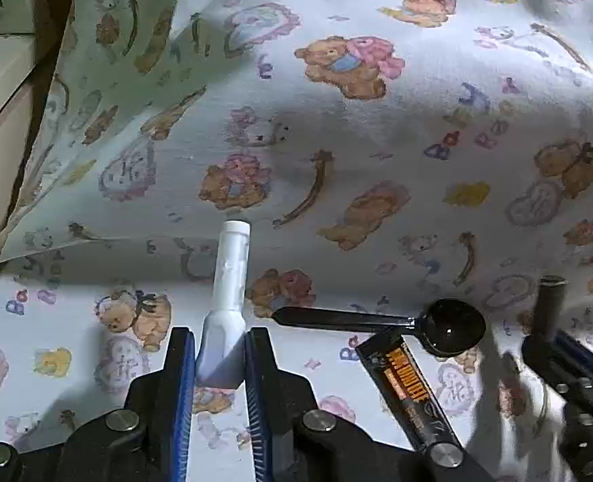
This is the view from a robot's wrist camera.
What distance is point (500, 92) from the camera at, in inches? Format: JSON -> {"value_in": 4.7}
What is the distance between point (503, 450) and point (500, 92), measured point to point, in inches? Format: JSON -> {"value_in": 7.1}
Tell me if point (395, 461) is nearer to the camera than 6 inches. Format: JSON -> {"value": true}
